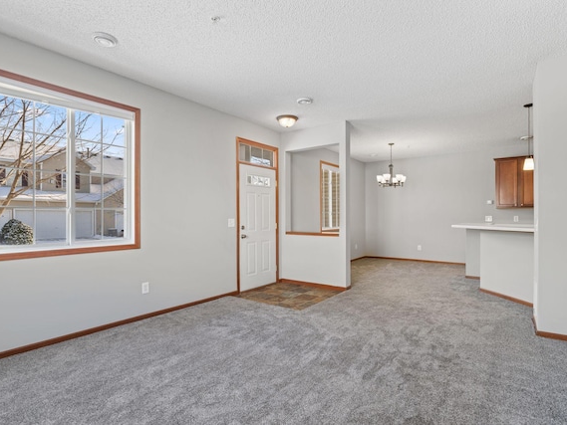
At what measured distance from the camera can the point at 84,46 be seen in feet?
9.71

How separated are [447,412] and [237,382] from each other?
1396 mm

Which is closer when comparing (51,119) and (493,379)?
(493,379)

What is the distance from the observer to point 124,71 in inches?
137

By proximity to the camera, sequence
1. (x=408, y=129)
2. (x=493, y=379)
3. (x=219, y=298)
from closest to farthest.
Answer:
(x=493, y=379)
(x=219, y=298)
(x=408, y=129)

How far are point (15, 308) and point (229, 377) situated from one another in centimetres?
202

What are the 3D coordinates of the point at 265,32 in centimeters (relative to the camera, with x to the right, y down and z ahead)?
(-15, -152, 270)

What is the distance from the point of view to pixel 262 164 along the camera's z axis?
5.61m

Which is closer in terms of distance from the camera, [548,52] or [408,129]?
[548,52]

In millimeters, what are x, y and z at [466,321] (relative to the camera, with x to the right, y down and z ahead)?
(2066, 1234, 3553)

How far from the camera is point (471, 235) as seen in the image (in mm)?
5777

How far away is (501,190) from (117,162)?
714cm

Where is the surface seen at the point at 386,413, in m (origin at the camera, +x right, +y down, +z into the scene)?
(0.63, 1.23, 1.93)

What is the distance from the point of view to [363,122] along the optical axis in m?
5.27

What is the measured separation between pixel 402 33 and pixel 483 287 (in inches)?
158

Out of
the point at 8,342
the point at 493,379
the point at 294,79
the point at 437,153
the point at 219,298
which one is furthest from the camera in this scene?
the point at 437,153

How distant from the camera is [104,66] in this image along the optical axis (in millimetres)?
3362

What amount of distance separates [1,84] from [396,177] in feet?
22.3

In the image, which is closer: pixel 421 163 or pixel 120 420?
pixel 120 420

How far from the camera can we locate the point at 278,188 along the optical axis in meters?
5.83

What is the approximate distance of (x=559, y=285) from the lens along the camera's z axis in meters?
2.99

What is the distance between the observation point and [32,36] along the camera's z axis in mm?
2808

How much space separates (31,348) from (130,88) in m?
2.80
